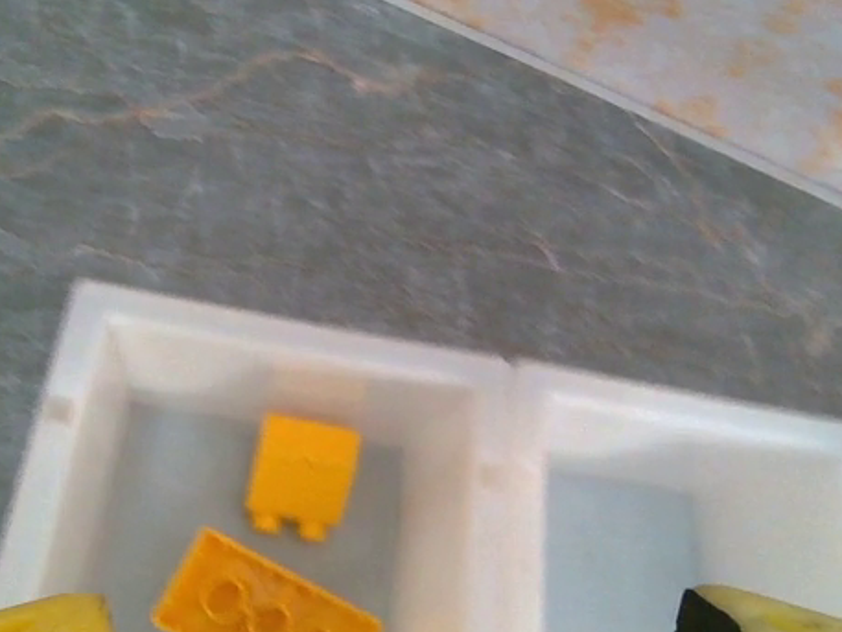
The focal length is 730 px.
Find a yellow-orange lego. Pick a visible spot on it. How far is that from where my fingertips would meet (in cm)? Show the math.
Where the fingertips would meet: pixel (389, 627), depth: about 9.4 cm
Yellow-orange lego: pixel (304, 459), depth: about 23.0 cm
Forward = object depth - fingertip depth = 23.0 - 9.4 = 13.6 cm
Right of the fingertips: about -2.5 cm
Down from the fingertips: about -0.3 cm
Straight-line distance = sqrt(forward^2 + right^2 + down^2) = sqrt(13.6^2 + (-2.5)^2 + (-0.3)^2) = 13.8 cm
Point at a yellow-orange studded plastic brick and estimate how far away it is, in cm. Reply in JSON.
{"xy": [268, 623], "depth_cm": 21.9}
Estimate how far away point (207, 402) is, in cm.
24.3
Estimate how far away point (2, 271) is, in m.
0.262
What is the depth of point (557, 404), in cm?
20.8
